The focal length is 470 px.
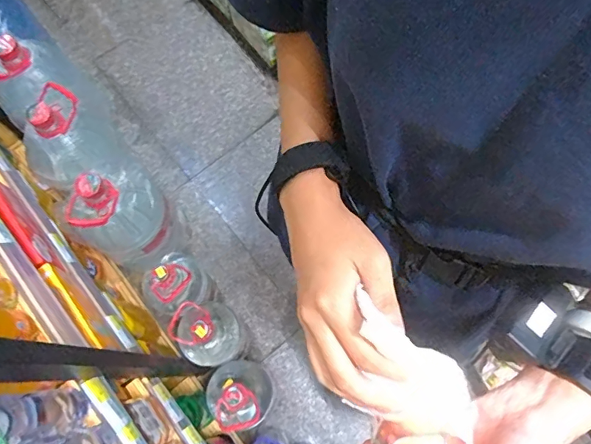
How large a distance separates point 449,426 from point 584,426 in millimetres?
91

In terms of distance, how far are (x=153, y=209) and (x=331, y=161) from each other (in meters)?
0.908

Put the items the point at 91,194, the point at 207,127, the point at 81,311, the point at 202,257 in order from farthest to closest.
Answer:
the point at 207,127 > the point at 202,257 > the point at 91,194 > the point at 81,311

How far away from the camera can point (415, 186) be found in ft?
1.128

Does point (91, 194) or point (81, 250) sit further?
point (81, 250)

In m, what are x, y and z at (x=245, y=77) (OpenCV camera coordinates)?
(-0.168, -0.490, 1.588)

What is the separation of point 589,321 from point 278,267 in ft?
3.577

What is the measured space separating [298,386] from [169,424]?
0.533m

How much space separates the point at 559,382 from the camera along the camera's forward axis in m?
0.328

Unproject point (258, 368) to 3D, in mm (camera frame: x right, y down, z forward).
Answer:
(-101, 400, 1280)

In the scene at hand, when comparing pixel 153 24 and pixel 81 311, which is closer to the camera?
pixel 81 311

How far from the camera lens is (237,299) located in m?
1.349

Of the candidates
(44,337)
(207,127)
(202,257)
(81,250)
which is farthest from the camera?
(207,127)

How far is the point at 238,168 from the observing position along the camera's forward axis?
1493 millimetres

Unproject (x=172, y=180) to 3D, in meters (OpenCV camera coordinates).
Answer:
(-0.388, -0.129, 1.474)

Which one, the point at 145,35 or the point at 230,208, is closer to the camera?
the point at 230,208

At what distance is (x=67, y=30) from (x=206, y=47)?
1.570 feet

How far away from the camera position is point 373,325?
29.2cm

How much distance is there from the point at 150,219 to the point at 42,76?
20.19 inches

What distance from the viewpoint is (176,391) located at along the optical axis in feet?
3.861

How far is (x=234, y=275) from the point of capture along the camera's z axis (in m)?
1.374

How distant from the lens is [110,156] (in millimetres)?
1189

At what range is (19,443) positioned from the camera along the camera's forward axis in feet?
1.510
